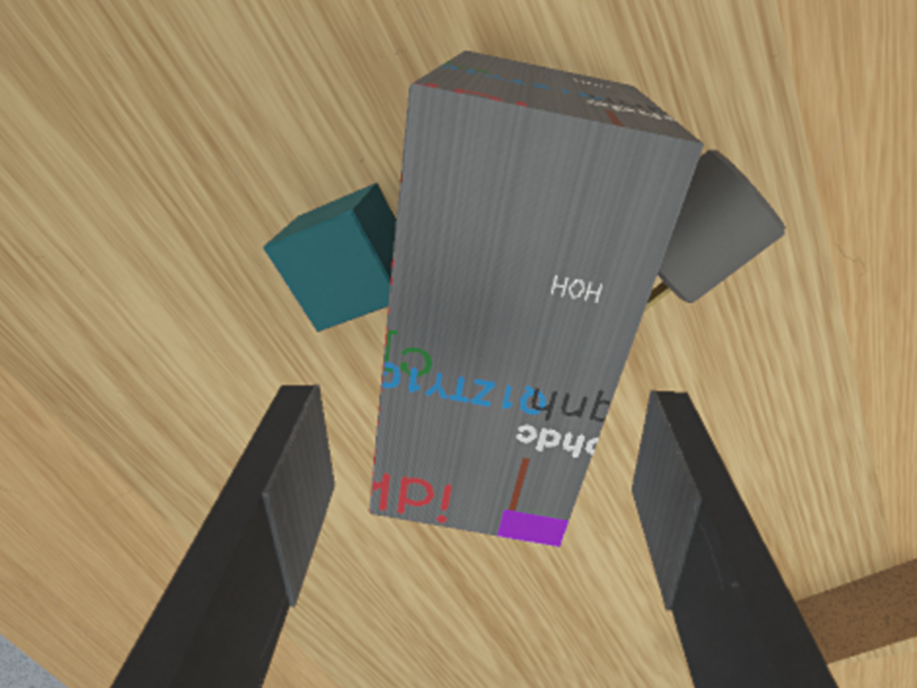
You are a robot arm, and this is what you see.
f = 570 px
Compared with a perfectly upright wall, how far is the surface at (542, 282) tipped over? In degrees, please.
90
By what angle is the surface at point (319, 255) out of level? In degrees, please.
0
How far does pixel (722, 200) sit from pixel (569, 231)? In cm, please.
6.8
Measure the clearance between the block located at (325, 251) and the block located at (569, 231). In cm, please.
0.5
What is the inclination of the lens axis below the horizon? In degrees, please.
59
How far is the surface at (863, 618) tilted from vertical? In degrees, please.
0
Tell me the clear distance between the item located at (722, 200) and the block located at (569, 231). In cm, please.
0.5
